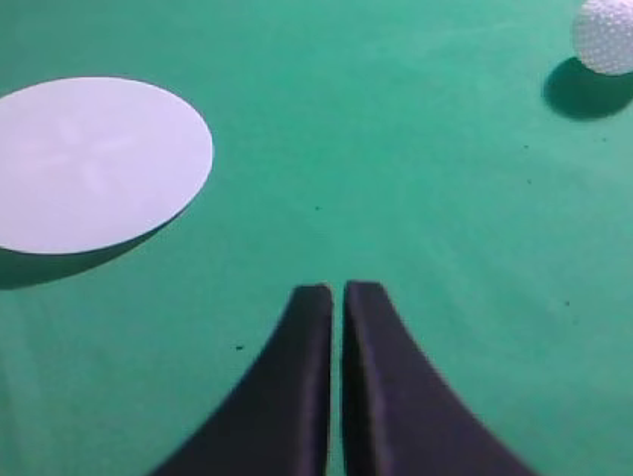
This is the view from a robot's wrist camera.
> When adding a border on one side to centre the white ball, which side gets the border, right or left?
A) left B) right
B) right
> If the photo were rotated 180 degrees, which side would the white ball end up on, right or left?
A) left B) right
A) left
